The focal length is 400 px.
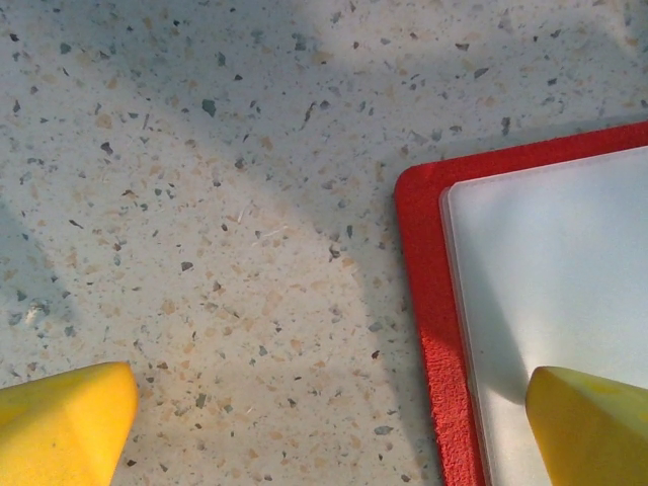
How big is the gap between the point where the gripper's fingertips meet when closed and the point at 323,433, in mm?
17

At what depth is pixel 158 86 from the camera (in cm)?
9.7

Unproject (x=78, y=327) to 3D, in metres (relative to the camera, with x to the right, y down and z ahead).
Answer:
(-0.064, 0.022, 0.101)

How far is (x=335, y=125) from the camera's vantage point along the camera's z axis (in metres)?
0.097

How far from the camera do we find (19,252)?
0.329 feet

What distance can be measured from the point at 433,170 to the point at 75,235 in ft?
0.297

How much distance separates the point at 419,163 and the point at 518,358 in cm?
5.5

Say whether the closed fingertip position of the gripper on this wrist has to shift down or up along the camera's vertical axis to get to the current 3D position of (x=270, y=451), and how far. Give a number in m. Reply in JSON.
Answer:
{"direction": "down", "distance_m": 0.020}

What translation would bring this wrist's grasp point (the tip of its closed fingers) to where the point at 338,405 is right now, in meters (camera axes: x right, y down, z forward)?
(0.003, 0.008, 0.008)

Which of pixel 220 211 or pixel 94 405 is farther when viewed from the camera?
pixel 220 211

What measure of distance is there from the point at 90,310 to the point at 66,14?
0.074m

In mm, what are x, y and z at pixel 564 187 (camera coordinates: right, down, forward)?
(57, -13, 93)

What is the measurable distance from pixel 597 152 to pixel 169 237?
0.105 m

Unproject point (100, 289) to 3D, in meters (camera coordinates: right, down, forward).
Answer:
(-0.057, 0.012, 0.100)

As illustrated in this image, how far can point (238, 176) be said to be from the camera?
0.098 m

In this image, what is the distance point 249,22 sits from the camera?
0.315 ft

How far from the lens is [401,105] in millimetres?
96

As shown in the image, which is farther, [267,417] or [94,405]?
[267,417]

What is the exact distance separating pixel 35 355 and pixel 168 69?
8.1 centimetres

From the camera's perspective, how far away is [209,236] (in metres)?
0.099

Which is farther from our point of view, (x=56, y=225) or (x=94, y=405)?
(x=56, y=225)

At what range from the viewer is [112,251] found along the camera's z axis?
0.327 ft

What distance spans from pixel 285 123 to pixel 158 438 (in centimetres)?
8.8

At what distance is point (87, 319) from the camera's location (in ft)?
0.331

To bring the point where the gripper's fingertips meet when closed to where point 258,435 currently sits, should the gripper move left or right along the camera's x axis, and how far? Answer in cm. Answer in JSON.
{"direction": "left", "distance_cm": 1.8}
